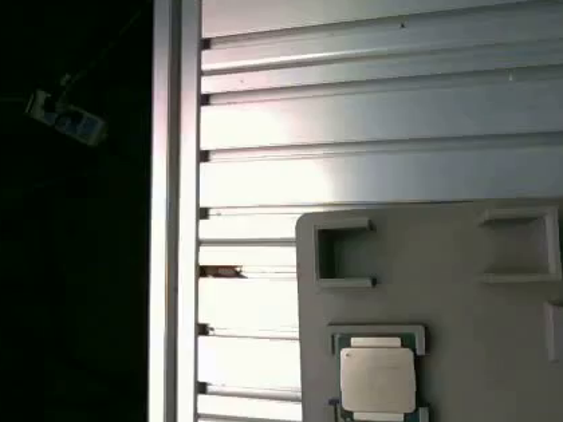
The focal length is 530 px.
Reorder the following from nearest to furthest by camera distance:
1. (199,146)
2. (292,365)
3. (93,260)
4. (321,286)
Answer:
(321,286) < (292,365) < (199,146) < (93,260)

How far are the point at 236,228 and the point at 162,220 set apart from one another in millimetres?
51

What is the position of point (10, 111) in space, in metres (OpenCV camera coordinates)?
(-0.749, -0.275, 1.425)

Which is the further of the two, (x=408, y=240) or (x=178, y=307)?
(x=178, y=307)

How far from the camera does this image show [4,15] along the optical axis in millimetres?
1467

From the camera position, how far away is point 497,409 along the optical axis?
0.30 metres

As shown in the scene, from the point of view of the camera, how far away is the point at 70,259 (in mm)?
1333

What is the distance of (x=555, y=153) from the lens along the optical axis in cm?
31.3

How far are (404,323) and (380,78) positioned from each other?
151 millimetres

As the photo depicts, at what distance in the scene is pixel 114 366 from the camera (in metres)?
1.27

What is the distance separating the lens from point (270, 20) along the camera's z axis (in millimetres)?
363

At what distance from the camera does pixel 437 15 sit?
13.29 inches

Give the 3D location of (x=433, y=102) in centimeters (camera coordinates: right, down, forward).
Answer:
(9.0, -6.4, 33.2)

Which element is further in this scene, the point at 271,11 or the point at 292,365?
the point at 271,11

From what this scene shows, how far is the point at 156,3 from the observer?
37.6 centimetres

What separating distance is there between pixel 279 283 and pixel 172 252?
7.6 centimetres

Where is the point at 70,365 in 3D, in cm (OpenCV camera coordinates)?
(-54.3, 39.6, 130.0)

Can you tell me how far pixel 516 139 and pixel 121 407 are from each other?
3.938 ft

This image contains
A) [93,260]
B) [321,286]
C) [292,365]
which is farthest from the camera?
[93,260]

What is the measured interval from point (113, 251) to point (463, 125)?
1126mm

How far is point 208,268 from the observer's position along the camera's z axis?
35.3 centimetres

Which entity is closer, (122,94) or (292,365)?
(292,365)

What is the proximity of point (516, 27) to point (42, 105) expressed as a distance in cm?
134.4
